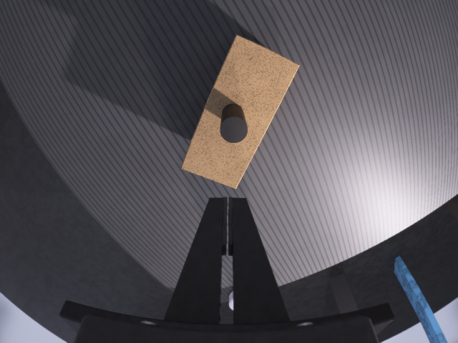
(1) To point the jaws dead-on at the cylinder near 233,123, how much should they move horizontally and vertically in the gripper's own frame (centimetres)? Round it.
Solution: right by 0 centimeters, then up by 2 centimeters
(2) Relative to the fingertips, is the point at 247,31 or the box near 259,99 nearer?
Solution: the box near 259,99
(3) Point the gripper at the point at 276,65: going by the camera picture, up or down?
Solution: up
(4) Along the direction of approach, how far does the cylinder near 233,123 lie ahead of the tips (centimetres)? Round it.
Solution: 5 centimeters
